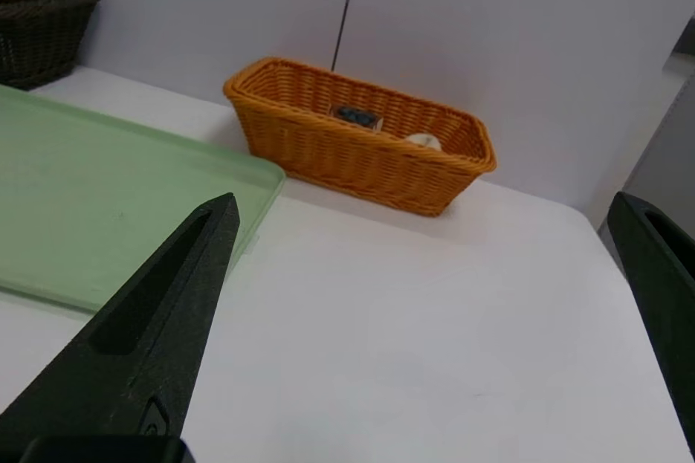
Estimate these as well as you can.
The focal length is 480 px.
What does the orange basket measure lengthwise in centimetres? 25.3
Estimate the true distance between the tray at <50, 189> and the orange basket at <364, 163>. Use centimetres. 28.0
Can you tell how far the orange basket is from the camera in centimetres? 50.3
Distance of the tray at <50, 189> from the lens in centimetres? 39.5
